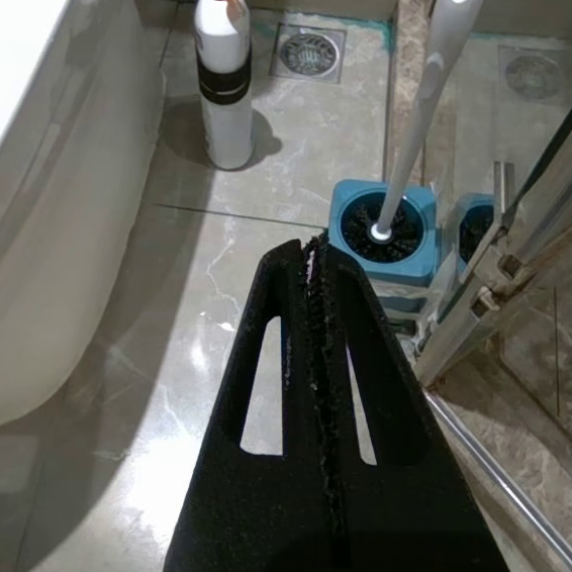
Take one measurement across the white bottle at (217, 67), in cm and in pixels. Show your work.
True span ≈ 5.5 cm
Endpoints: (199, 68), (251, 67)
Apparent span = √((251 − 199)² + (68 − 67)²) = 52 px
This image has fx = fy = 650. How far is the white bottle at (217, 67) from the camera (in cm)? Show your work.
Distance from the camera = focal length × true span ÷ apparent span = 650 × 5.5 ÷ 52 = 68.8 cm
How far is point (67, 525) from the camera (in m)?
0.67
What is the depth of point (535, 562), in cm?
61.5
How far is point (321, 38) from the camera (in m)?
0.92
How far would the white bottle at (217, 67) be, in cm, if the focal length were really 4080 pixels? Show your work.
Distance from the camera = focal length × true span ÷ apparent span = 4080 × 5.5 ÷ 52 = 431.5 cm
